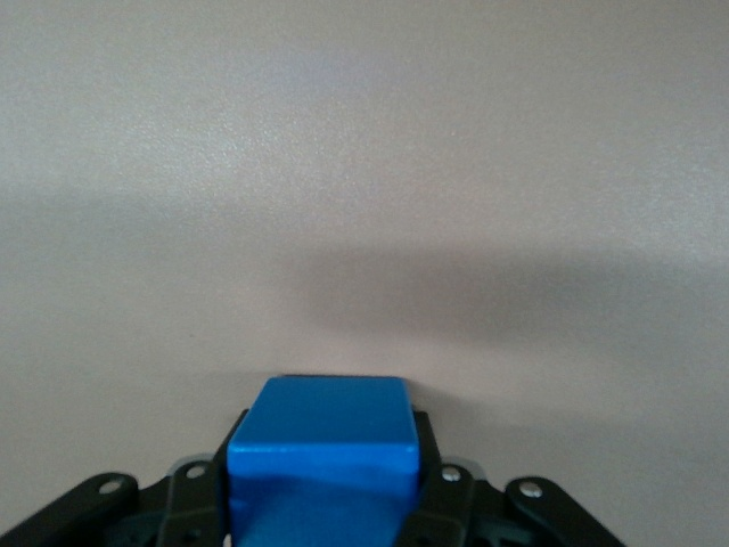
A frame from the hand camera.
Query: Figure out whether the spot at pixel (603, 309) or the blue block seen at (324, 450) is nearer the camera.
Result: the blue block seen at (324, 450)
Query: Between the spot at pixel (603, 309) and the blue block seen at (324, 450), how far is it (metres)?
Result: about 0.10 metres
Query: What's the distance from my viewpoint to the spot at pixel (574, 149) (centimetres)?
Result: about 14 centimetres
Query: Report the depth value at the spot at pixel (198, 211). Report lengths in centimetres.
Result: about 15 centimetres
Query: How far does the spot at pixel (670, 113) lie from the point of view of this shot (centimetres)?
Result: about 14 centimetres
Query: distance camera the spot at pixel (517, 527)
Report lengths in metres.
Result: about 0.10 metres
